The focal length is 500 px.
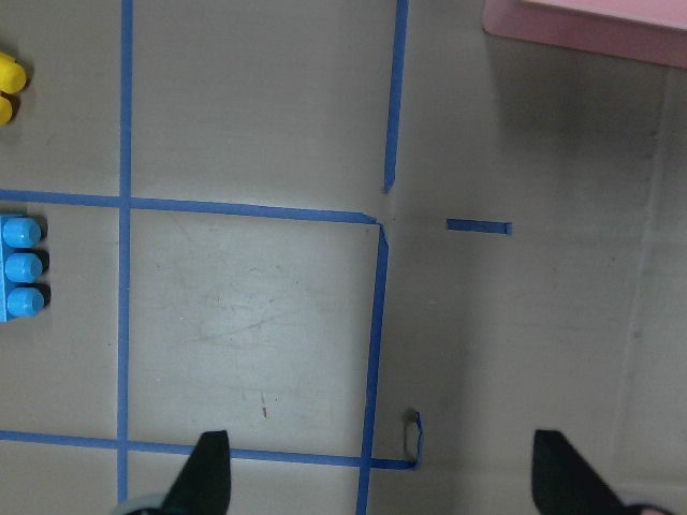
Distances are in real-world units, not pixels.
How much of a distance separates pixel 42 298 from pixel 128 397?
0.12m

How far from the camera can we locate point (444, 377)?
0.47 meters

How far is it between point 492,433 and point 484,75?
33.5 cm

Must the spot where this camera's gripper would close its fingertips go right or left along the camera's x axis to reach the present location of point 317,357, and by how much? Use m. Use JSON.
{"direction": "left", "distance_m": 0.040}

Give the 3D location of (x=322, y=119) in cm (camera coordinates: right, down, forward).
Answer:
(-2.1, -12.5, 44.4)

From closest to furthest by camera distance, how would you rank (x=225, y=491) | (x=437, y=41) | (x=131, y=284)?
(x=225, y=491) → (x=437, y=41) → (x=131, y=284)

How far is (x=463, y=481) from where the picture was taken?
19.30 inches

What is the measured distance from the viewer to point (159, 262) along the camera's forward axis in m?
0.46

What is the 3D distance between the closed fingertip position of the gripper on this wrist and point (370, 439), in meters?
0.34

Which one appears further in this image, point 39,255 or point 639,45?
point 39,255

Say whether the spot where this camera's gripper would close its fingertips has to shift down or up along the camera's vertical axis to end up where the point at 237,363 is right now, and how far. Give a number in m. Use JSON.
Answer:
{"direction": "down", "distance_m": 0.041}

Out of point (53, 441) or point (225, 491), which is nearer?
point (225, 491)

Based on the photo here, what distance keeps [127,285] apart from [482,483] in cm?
39.3

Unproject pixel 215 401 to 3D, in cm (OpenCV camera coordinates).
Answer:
(-12.6, 13.7, 48.0)

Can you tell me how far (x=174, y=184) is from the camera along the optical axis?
454 millimetres

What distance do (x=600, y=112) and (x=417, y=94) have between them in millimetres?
164

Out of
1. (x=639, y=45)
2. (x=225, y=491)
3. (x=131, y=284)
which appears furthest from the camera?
(x=131, y=284)

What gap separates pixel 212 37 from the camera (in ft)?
1.43

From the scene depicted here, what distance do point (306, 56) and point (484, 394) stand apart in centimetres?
35.3

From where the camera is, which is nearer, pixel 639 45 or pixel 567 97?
pixel 639 45

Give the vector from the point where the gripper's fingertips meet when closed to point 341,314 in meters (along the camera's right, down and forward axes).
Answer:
(-0.017, -0.005, 0.307)

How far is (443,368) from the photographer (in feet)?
1.56

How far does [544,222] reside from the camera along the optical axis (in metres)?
0.45

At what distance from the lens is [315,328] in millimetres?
469

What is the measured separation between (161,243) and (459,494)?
37.7cm

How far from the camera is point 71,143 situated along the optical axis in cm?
45.0

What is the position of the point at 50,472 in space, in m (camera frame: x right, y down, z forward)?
(-0.293, 0.212, 0.492)
